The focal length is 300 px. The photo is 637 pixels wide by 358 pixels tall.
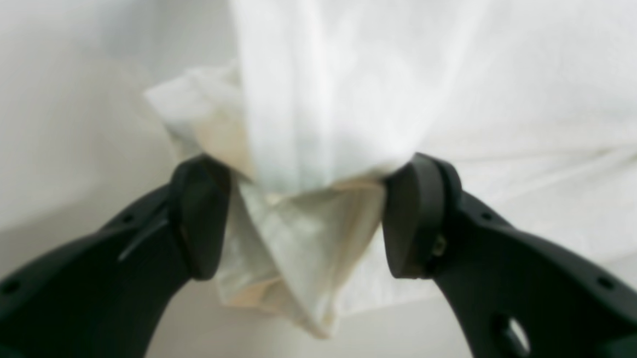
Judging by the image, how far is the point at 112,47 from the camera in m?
0.12

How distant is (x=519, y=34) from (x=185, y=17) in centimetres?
14.0

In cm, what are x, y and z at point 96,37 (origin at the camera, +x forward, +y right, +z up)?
(12.2, -9.2, 5.8)

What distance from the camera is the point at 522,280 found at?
2.43 inches

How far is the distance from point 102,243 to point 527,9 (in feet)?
0.56

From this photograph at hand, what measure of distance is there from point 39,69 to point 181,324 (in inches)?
5.03

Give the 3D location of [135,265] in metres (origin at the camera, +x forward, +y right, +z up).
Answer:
(0.068, -0.043, -0.020)

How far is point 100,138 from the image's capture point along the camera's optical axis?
0.13 metres

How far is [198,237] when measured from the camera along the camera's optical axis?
8.6cm

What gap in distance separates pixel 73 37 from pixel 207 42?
5.7cm

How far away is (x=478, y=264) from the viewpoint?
7.3 centimetres

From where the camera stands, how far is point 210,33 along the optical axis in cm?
12.1

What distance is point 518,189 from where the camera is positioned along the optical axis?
129mm

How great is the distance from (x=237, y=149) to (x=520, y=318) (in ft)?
0.30

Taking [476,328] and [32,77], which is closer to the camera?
[476,328]

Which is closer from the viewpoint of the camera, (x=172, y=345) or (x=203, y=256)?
(x=203, y=256)

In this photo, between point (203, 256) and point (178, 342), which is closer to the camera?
point (203, 256)

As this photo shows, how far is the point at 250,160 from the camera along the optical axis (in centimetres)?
10.3

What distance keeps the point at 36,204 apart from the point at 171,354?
0.09 meters

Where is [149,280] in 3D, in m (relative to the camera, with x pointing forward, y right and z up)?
(0.073, -0.043, -0.026)

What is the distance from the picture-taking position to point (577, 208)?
140 mm
